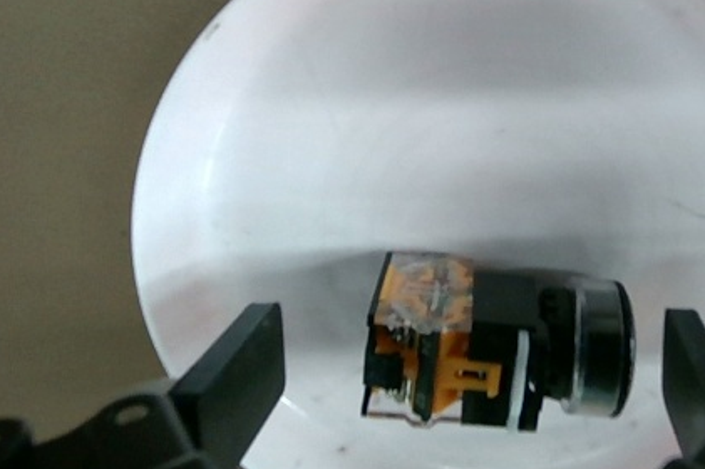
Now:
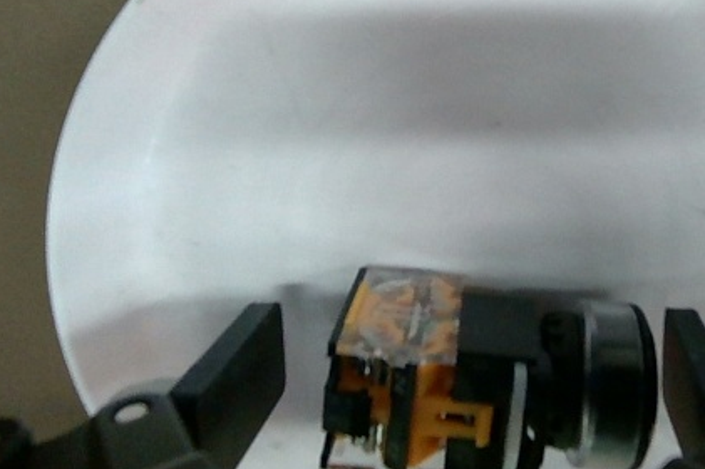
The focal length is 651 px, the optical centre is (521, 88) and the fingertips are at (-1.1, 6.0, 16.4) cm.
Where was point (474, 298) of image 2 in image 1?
[484, 277]
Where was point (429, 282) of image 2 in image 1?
[446, 264]
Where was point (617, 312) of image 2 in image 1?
[602, 287]
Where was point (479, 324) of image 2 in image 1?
[489, 299]
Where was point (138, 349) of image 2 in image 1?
[200, 315]
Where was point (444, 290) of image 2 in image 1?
[459, 271]
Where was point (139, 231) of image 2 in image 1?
[202, 224]
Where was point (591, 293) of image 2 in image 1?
[581, 272]
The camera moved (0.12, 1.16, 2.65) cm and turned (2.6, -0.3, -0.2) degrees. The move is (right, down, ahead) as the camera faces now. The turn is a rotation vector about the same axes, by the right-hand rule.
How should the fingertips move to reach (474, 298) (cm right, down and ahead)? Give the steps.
Same point in image 1: (484, 277)
Lens distortion: small
Corrected for the turn = (484, 277) rotated by (-2.6, 0.3, 0.2) degrees = (486, 309)
Disparity in x = 486 - 474 = 12 px
Pixels from centre = 486 - 521 = -35 px
Depth = (focal length * move right - pixels from centre * move ahead) / disparity = (651 * 0.12 - (-35) * 2.65) / 12 = (78.12 - (-92.75)) / 12 = 170.87 / 12 = 14.2 cm
Right of the camera = (x - centre x) * depth / focal length = (474 - 521) * 14.2 / 651 = -1.0 cm
Down from the camera = (y - centre y) * depth / focal length = (298 - 88) * 14.2 / 651 = 4.6 cm
From the fingertips = (right, down, depth) - fingertips = (-1.0, 4.6, 14.2) - (-1.1, 6.0, 16.4) = (0.1, -1.4, -2.2) cm
Between the fingers? maybe
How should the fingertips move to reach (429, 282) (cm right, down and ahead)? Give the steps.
Same point in image 1: (446, 264)
Lens distortion: small
Corrected for the turn = (446, 264) rotated by (-2.6, 0.3, 0.2) degrees = (448, 296)
Disparity in x = 448 - 429 = 19 px
Pixels from centre = 448 - 521 = -73 px
Depth = (focal length * move right - pixels from centre * move ahead) / disparity = (651 * 0.12 - (-73) * 2.65) / 19 = (78.12 - (-193.45)) / 19 = 271.57 / 19 = 14.3 cm
Right of the camera = (x - centre x) * depth / focal length = (429 - 521) * 14.3 / 651 = -2.0 cm
Down from the camera = (y - centre y) * depth / focal length = (282 - 88) * 14.3 / 651 = 4.3 cm
From the fingertips = (right, down, depth) - fingertips = (-2.0, 4.3, 14.3) - (-1.1, 6.0, 16.4) = (-0.9, -1.7, -2.1) cm
Between the fingers? no
